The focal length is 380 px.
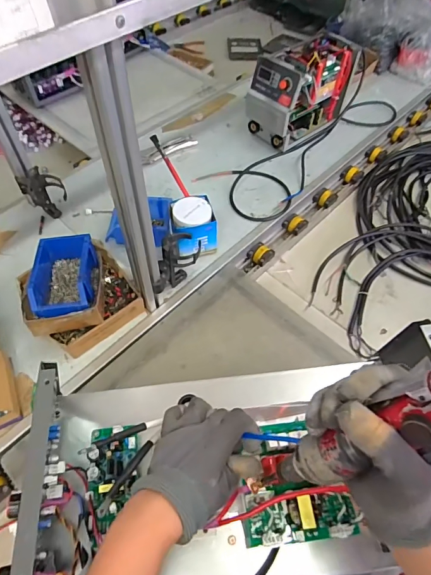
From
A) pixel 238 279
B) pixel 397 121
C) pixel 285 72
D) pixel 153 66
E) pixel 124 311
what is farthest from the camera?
pixel 153 66

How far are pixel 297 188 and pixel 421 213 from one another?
1.300 ft

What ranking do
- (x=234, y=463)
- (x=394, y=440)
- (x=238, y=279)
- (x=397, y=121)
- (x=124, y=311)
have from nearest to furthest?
(x=394, y=440) < (x=234, y=463) < (x=124, y=311) < (x=238, y=279) < (x=397, y=121)

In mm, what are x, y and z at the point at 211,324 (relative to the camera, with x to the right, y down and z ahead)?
(-9, 79, 803)

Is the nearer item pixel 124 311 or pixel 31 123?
pixel 124 311

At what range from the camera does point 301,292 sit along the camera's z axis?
3.138 ft

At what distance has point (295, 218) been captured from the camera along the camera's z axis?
1.027 meters

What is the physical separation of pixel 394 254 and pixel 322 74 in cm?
54.8

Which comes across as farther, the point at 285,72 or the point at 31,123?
the point at 31,123

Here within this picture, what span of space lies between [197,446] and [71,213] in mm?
799

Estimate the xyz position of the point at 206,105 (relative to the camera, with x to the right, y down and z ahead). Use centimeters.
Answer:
(-3.2, -62.5, 129.4)

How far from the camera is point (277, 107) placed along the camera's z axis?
3.416ft

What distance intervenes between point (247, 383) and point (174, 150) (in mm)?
822

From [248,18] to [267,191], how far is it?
137.5 cm

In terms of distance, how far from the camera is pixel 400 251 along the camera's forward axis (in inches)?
40.49

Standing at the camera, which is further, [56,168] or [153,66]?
[153,66]

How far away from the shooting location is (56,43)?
0.338m

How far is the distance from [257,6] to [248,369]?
2.042m

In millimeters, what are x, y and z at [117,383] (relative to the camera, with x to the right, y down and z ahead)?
(-189, 185, 722)

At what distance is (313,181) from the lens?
3.532 feet

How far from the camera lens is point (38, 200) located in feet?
3.109

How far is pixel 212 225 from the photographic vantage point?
0.838 metres

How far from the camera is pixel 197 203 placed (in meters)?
0.847
